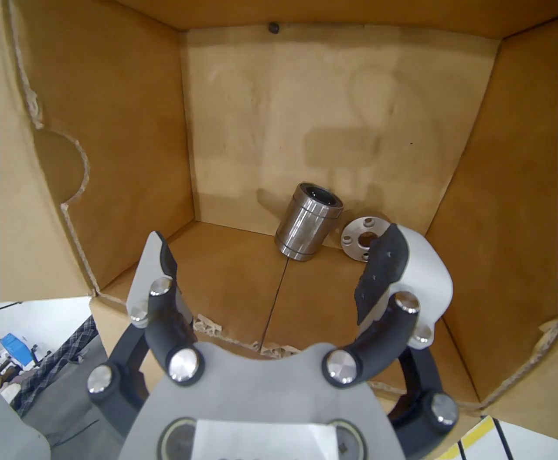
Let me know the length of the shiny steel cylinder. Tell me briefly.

I'd say 8.3 cm.

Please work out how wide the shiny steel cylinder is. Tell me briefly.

Just about 4.8 cm.

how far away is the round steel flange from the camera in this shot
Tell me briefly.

23.0 cm.

